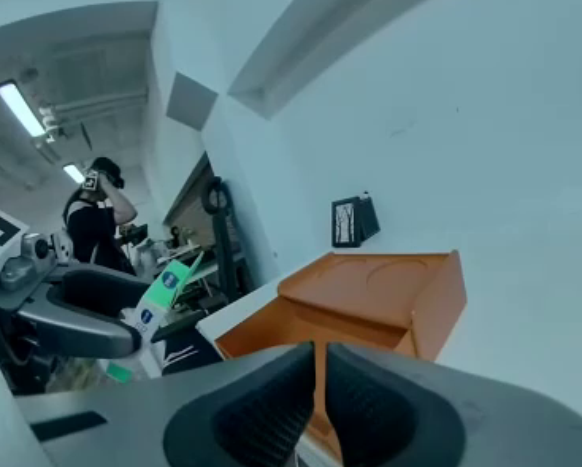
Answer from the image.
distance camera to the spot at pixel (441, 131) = 21.4 in
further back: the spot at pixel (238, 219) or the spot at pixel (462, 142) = the spot at pixel (238, 219)
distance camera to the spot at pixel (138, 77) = 106.1 in
